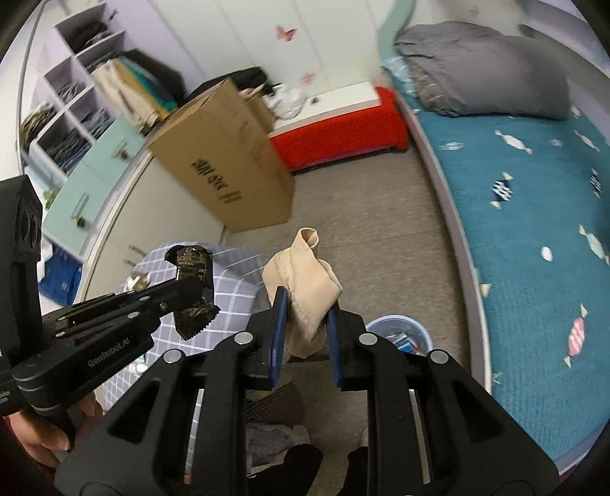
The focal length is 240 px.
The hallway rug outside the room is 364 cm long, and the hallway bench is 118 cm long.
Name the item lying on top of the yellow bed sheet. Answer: The bed sheet is teal blue rather than yellow, and a grey pillow lies on it.
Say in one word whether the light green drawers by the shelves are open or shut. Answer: Shut
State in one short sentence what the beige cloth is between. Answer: The beige cloth is between the two fingers of the black gripper.
Estimate depth: the light blue bin at <395, 329>. Answer: around 71.2 cm
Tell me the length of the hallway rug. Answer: The hallway rug is 364 cm long.
Estimate depth: pixel <306, 274>. Answer: around 11.6 cm
Estimate how far from the lens pixel <210, 358> is. Answer: around 6.5 cm
